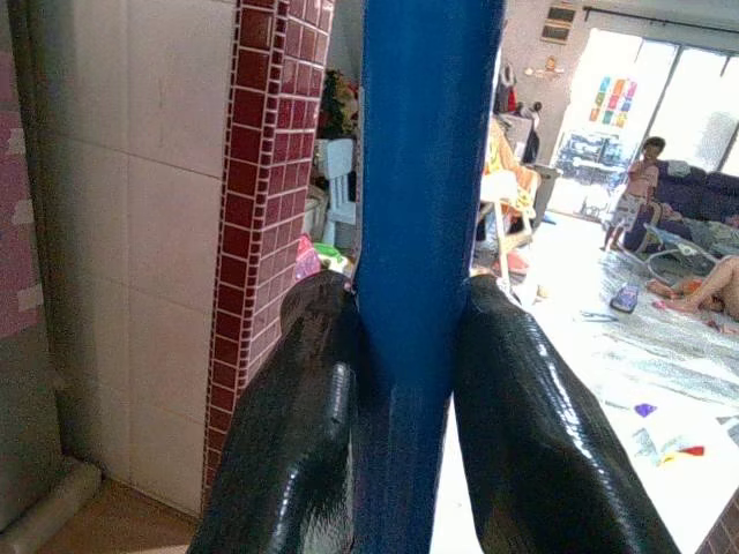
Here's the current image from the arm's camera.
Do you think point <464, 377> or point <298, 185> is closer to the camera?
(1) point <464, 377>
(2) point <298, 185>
1

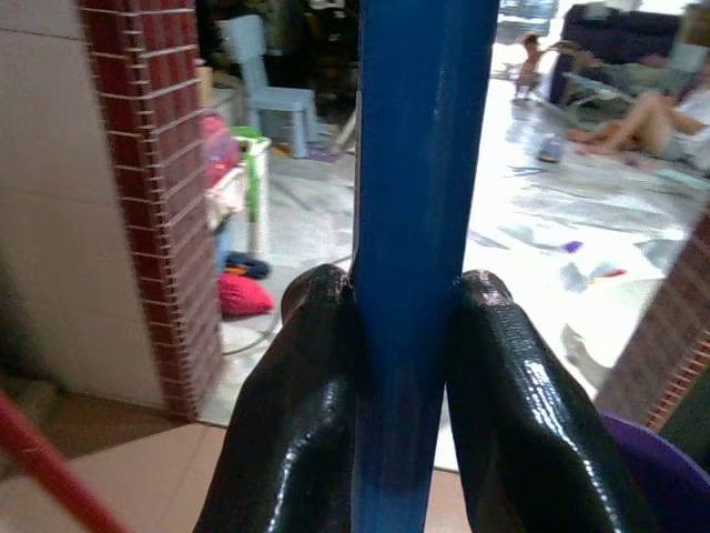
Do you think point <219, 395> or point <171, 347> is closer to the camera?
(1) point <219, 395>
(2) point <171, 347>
2

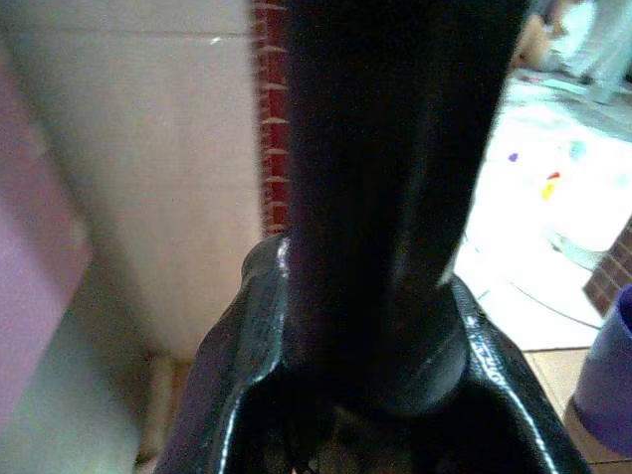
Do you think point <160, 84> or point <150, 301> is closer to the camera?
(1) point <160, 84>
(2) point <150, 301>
1

